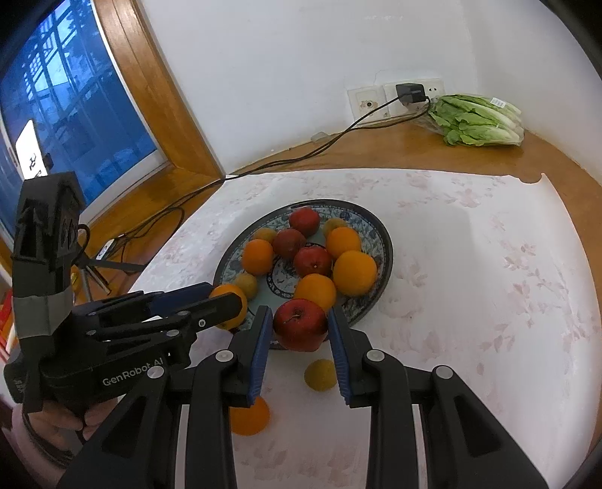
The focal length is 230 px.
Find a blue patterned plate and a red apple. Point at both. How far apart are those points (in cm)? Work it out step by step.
Blue patterned plate: pixel (380, 241), depth ≈ 20.1 cm
Red apple: pixel (301, 329), depth ≈ 11.0 cm
Offset in the image plane ≈ 8.6 cm
Depth offset = 20.1 - 11.0 = 9.1 cm
Straight-line distance = √(offset in the image plane² + depth offset²) = √(8.6² + 9.1²) = 12.5 cm
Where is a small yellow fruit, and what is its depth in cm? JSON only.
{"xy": [320, 374], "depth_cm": 13.5}
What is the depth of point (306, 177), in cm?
36.7
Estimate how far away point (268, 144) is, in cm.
48.4
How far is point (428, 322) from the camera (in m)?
0.15
